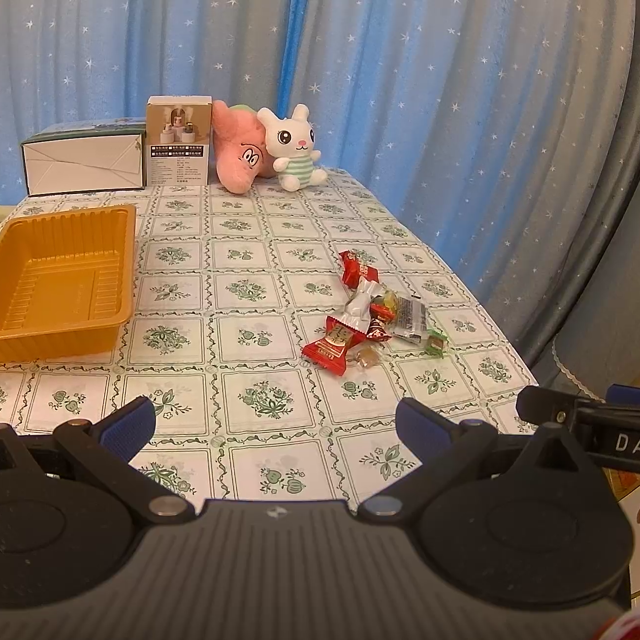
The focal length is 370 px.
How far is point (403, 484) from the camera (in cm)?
6.5
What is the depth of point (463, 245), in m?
1.08
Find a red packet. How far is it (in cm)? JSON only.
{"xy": [328, 352], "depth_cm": 36.9}
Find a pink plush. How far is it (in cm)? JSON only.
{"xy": [242, 156], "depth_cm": 67.8}
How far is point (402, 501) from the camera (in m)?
0.06
